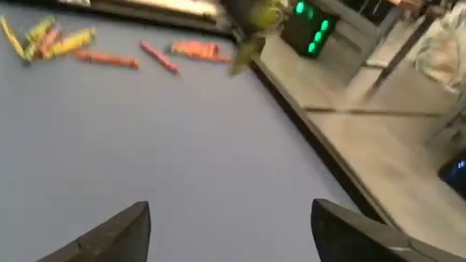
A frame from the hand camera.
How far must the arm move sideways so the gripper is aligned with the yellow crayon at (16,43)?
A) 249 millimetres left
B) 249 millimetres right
A
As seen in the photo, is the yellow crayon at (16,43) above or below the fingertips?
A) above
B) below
A
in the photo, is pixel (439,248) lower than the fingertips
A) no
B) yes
B
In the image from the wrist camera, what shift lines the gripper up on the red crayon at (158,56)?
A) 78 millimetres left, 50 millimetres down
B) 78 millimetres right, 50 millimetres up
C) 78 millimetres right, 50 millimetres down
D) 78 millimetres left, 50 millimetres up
D
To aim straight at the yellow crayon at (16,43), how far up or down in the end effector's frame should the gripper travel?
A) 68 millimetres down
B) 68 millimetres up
B
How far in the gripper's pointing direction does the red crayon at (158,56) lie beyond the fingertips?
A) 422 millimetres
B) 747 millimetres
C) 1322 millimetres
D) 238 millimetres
A
